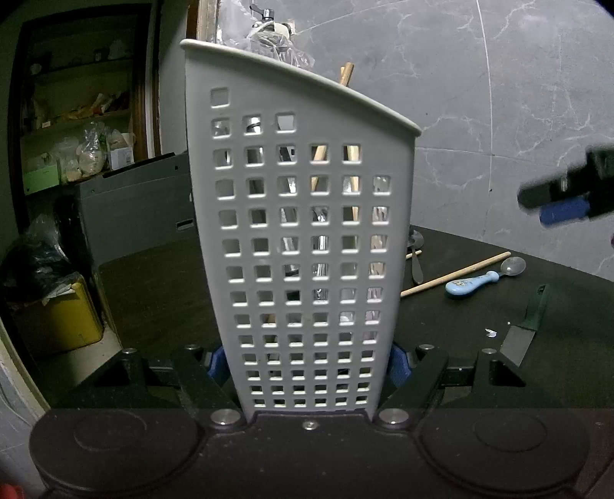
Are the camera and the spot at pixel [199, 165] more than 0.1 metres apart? no
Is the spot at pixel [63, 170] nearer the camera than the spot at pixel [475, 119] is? no
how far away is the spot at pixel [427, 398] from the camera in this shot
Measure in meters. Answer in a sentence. In camera coordinates, the spot at pixel [427, 398] has a depth of 0.064 metres.
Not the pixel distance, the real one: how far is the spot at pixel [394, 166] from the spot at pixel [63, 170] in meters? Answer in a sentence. From the spot at pixel [394, 166] to the spot at pixel [63, 170] it is 1.877 metres.
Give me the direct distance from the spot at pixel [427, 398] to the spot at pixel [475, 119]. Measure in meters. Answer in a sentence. Measured point to point, the spot at pixel [427, 398] and the spot at pixel [475, 119] are 0.445 metres apart.
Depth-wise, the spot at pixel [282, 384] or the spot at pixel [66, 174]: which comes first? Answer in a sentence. Of the spot at pixel [282, 384] and the spot at pixel [66, 174], the shallower in depth is the spot at pixel [282, 384].
